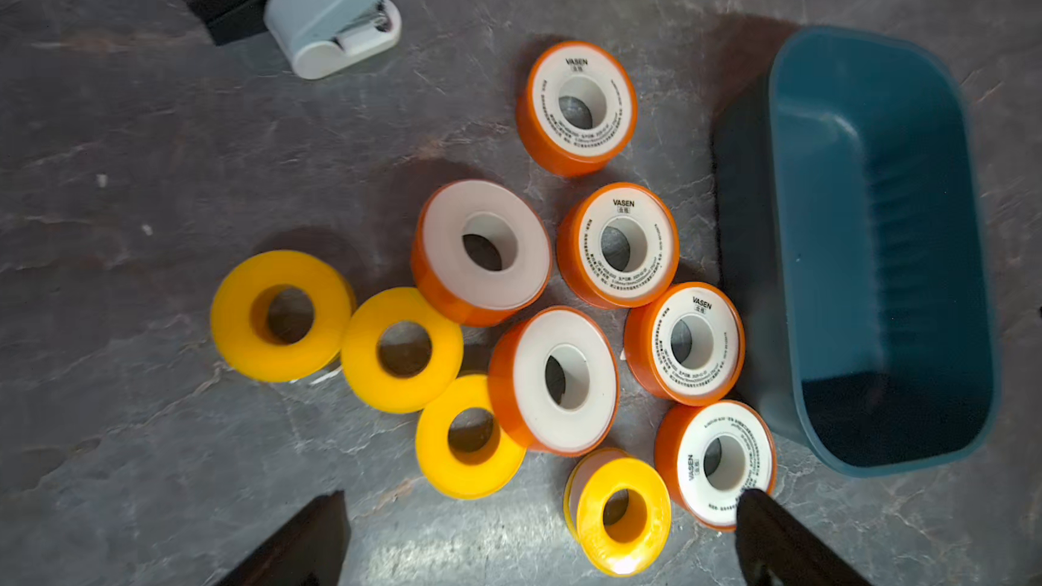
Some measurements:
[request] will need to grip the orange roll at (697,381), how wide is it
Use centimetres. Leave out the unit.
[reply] 7.6
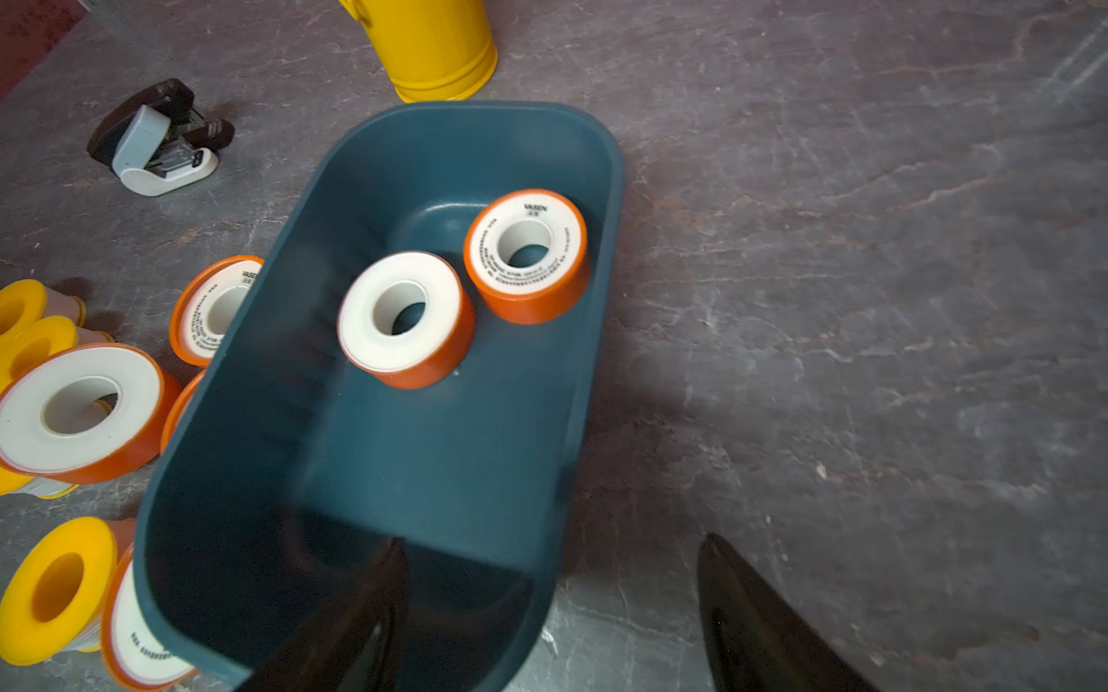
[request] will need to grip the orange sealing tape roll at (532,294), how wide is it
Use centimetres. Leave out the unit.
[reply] 6.6
